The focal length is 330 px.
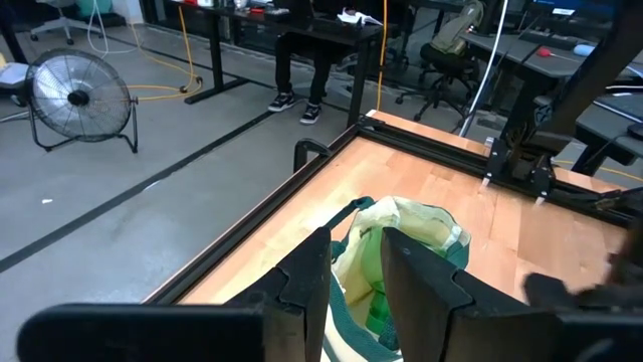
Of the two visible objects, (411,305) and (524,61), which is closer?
(411,305)

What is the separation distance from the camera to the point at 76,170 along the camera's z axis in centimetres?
196.9

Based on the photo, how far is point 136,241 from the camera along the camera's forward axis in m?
1.568

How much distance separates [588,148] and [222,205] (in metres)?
1.621

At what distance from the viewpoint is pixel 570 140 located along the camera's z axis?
583 mm

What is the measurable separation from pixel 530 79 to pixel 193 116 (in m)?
2.419

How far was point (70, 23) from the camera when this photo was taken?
12.804ft

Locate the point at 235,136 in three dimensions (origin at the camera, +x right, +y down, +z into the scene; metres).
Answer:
(-0.679, -0.366, 2.484)

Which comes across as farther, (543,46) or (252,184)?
(252,184)

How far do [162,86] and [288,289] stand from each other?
3.529 metres

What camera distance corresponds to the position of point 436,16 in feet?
11.426

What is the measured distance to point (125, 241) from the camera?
1.562m

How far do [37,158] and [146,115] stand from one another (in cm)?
79.9

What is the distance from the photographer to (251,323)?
1.37 inches

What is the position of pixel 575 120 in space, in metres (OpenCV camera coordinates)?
(0.431, -0.110, 0.553)

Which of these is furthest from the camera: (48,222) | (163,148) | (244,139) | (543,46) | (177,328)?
(244,139)

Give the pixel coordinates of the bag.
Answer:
(413, 232)

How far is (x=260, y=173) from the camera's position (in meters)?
2.116
